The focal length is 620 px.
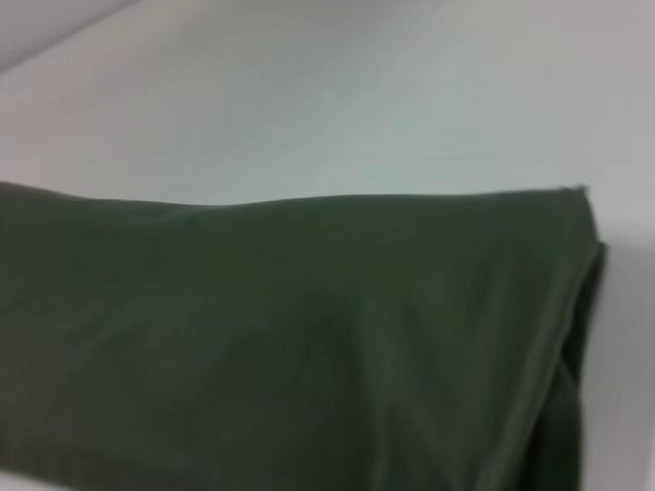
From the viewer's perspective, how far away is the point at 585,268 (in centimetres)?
31.5

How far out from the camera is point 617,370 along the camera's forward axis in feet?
0.866

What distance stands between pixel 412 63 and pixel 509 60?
9.5 centimetres

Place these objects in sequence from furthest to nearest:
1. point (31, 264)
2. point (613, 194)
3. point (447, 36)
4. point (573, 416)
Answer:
point (447, 36) > point (31, 264) > point (613, 194) > point (573, 416)

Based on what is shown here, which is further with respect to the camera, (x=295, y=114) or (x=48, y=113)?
(x=48, y=113)

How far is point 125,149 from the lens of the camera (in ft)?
1.936

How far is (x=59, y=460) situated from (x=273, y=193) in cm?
22.7

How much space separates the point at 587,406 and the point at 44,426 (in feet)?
0.859

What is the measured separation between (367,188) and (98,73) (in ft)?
1.847

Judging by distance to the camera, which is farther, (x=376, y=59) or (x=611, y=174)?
(x=376, y=59)

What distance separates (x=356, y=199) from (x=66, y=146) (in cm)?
36.9

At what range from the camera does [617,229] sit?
1.107 ft

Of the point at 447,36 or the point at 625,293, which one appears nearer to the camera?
the point at 625,293

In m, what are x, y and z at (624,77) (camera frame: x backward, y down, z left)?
(-0.489, -0.134, -0.227)

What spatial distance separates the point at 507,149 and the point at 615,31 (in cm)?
23.3

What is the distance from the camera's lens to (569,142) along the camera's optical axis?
424 millimetres

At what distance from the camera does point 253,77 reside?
68.9 cm

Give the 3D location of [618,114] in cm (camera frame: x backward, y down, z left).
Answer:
(-44.3, -9.5, -20.1)

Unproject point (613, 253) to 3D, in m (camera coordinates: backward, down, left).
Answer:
(-0.323, 0.003, -0.145)

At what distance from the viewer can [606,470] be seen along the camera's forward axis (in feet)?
0.756

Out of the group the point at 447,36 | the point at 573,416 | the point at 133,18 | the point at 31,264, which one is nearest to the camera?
the point at 573,416

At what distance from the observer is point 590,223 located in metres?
0.344

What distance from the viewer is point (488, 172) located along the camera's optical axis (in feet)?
1.365
